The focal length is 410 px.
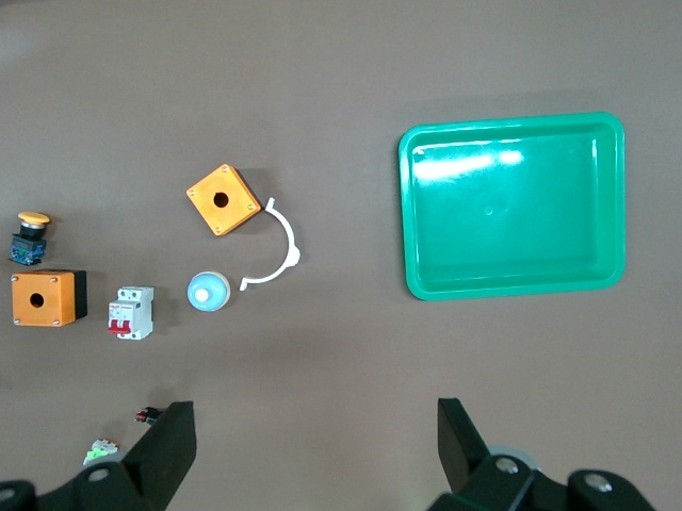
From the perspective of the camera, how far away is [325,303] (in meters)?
0.66

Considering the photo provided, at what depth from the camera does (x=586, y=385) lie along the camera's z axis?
668 millimetres

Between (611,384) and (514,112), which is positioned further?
(611,384)

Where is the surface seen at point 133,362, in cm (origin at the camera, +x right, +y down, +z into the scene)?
(-34.6, 17.4, 67.6)

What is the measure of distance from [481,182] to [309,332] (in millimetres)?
359

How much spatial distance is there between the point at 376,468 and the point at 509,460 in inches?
25.95

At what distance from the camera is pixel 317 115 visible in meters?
0.63

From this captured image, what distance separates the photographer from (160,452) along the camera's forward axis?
120mm

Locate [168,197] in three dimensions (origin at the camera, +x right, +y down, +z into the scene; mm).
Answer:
(-275, -94, 648)

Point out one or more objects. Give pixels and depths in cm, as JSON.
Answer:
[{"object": "circuit breaker", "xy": [131, 313], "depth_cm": 60.2}, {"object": "green tray", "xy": [512, 205], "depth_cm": 64.1}, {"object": "pale blue dome", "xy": [206, 292], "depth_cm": 62.1}, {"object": "orange box", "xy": [44, 298], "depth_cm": 60.2}]

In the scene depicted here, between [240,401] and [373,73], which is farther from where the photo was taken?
[240,401]

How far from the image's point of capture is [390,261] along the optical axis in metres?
0.65

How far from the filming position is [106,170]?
0.65m

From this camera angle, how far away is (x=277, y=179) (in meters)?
0.64

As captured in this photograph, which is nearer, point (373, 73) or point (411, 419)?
point (373, 73)

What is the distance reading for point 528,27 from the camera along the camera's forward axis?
0.61 meters

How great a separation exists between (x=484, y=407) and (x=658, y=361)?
0.29 metres

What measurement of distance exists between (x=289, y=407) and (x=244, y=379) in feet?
0.28
